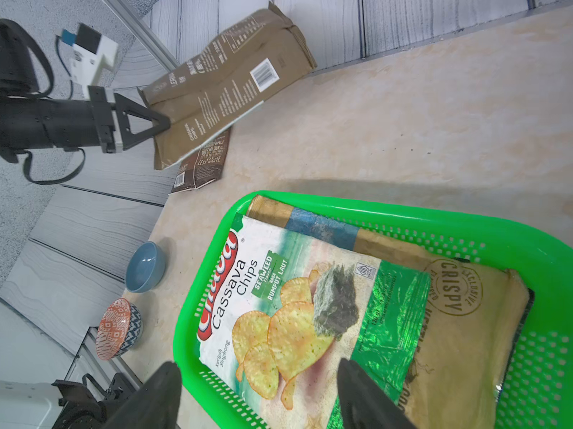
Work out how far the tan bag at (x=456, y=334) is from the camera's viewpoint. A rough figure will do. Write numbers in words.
twenty centimetres
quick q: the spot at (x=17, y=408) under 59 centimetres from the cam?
yes
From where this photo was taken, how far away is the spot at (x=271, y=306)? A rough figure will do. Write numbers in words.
twenty-six centimetres
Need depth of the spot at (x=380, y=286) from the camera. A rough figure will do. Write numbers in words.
twenty-two centimetres
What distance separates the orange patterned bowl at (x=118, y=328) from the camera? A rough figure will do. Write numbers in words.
forty-four centimetres
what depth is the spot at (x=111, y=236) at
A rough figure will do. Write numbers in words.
fifty-nine centimetres
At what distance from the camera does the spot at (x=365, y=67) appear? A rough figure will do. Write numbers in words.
forty-nine centimetres
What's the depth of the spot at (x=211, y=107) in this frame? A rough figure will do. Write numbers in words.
thirty-eight centimetres
